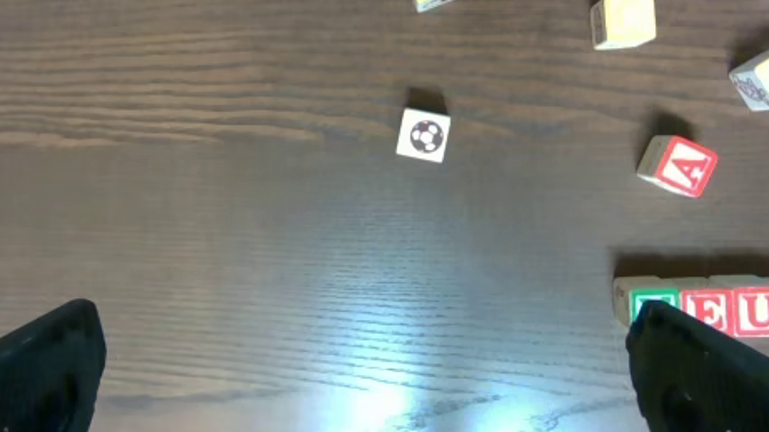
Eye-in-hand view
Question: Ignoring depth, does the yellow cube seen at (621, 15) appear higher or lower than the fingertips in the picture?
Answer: The yellow cube seen at (621, 15) is higher in the picture.

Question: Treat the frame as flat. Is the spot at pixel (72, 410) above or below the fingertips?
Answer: The spot at pixel (72, 410) appears below the fingertips in the frame.

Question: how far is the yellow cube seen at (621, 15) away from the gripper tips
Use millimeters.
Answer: It's 312 millimeters.

